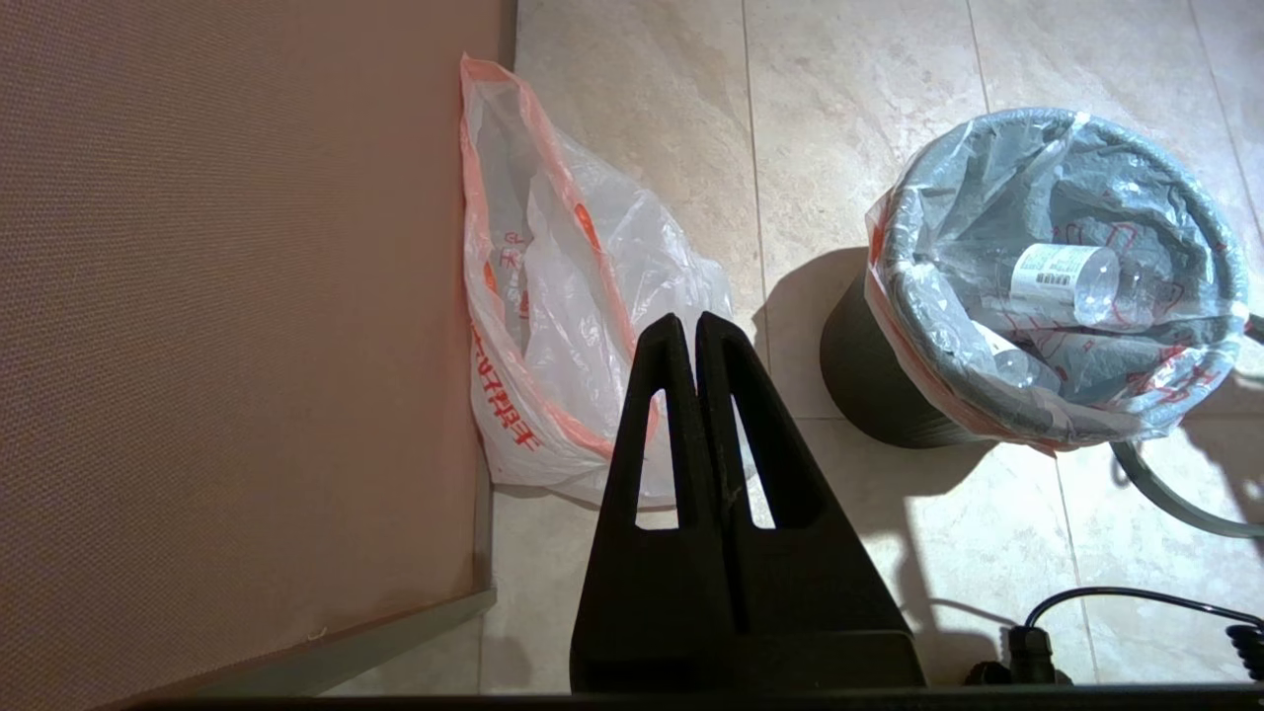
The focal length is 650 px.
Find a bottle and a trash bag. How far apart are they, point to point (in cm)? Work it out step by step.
Bottle: at (1047, 284), depth ≈ 51.3 cm
Trash bag: at (586, 265), depth ≈ 57.5 cm
Offset across the image ≈ 37.5 cm
Depth offset = 57.5 - 51.3 = 6.2 cm
Total distance = √(offset across the image² + depth offset²) = √(37.5² + 6.2²) = 38.0 cm
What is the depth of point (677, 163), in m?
0.818
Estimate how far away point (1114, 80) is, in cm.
88.1
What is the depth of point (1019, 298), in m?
0.539
